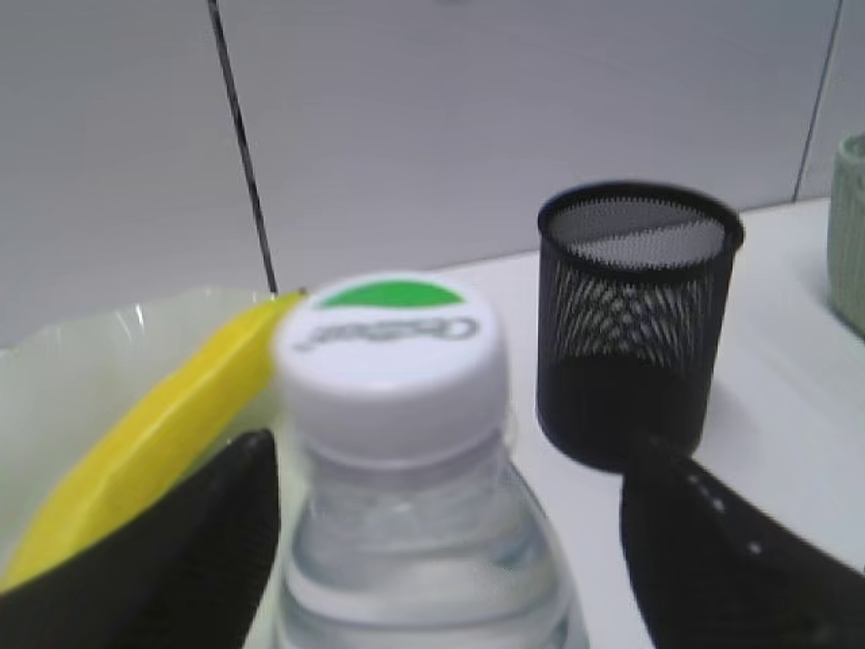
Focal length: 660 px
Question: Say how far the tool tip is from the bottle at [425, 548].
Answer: The bottle at [425, 548] is 0.152 m away.

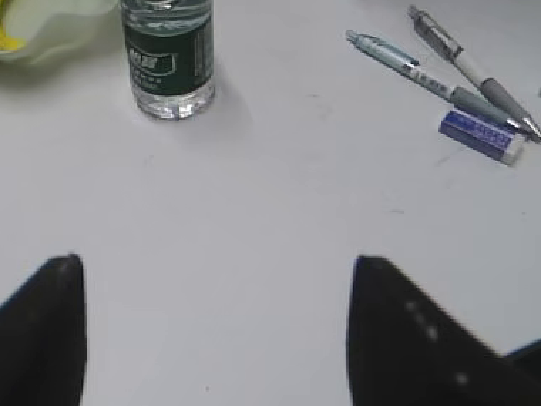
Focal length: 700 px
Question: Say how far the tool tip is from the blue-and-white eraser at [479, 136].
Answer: The blue-and-white eraser at [479, 136] is 0.378 m away.

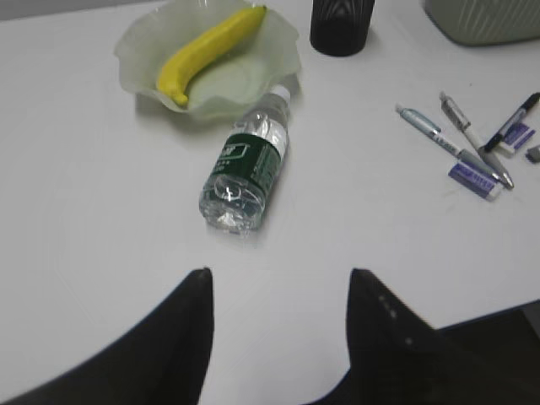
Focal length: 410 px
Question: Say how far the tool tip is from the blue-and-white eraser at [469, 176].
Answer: The blue-and-white eraser at [469, 176] is 0.367 m away.

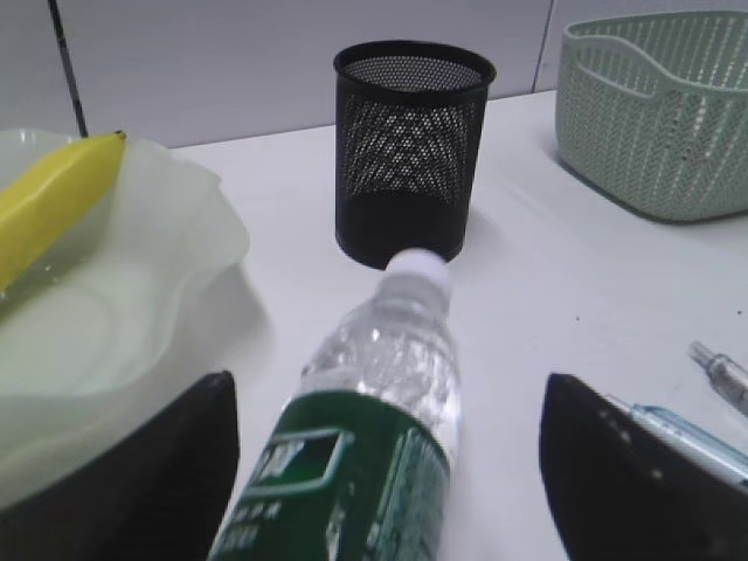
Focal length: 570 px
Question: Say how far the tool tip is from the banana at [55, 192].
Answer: The banana at [55, 192] is 0.233 m away.

